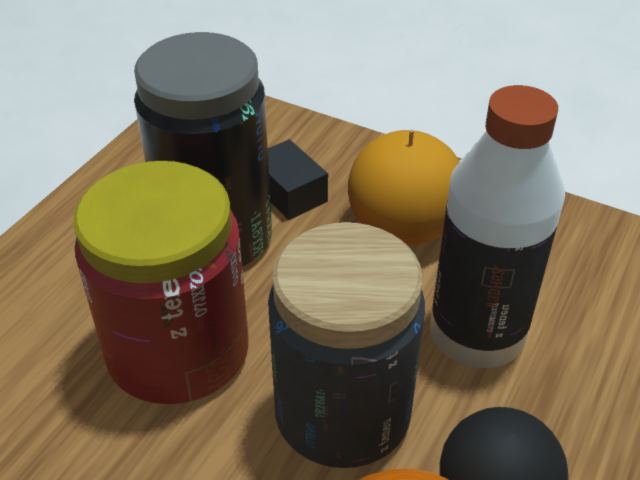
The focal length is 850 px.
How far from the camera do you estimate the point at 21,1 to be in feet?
2.445

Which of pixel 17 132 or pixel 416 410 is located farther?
pixel 17 132

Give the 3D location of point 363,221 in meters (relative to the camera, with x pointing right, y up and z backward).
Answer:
(0.026, 0.011, -0.504)

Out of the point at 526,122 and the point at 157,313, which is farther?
the point at 157,313

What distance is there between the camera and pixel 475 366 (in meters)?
0.459

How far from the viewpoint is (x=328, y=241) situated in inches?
14.79

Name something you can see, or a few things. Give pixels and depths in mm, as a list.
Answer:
- block [295,180]: 533 mm

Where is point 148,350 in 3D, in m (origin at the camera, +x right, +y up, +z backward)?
(-0.082, -0.053, -0.405)

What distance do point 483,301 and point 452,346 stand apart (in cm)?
4.4

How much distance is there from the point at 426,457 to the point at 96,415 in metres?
0.170

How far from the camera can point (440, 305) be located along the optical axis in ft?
1.474

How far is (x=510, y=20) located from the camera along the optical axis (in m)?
0.722

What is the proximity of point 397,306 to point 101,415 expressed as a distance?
0.593 feet

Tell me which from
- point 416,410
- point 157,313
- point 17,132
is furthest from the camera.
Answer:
point 17,132

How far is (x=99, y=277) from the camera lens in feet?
1.259

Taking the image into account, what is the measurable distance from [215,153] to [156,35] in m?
0.303

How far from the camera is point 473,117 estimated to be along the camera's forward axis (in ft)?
2.043

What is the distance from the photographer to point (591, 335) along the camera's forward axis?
1.559 feet
